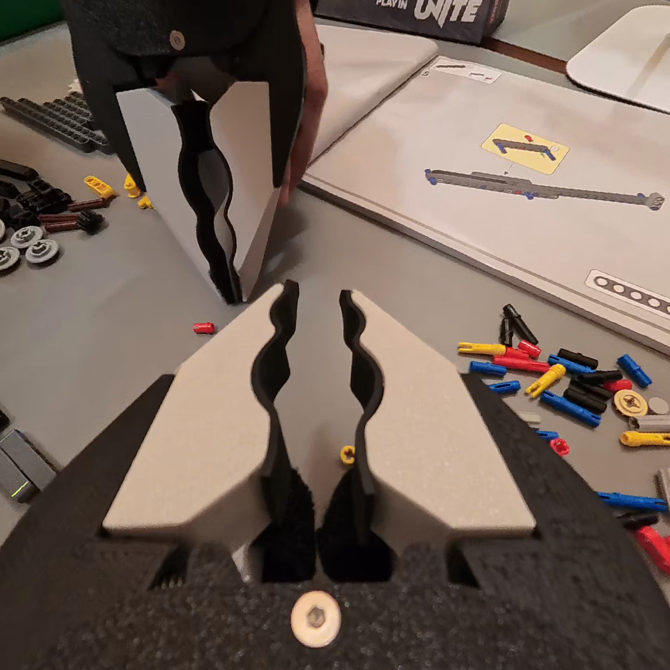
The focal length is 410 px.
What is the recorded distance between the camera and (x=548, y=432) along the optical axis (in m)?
0.174

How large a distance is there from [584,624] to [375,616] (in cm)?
2.7

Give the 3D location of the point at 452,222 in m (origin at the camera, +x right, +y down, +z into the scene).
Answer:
(0.068, -0.066, 0.243)

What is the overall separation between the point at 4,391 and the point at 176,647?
20.9 centimetres

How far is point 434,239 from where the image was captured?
237 mm

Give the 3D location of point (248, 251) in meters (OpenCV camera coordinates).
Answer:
(-0.042, -0.041, 0.197)

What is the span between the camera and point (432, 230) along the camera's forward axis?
0.241 meters

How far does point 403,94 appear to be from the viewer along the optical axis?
1.046ft

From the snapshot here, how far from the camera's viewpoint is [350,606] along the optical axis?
0.167 ft

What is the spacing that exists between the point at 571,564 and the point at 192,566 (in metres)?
0.054

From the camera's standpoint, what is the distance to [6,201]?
268 millimetres

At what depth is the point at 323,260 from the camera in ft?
0.777

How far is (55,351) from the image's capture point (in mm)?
209

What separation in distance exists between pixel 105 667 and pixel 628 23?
52.6cm

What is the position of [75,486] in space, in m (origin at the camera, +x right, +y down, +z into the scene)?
(-0.044, 0.026, 0.068)

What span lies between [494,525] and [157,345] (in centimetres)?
18.7

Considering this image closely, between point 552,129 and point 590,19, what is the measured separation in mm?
193

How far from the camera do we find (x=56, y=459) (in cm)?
17.9
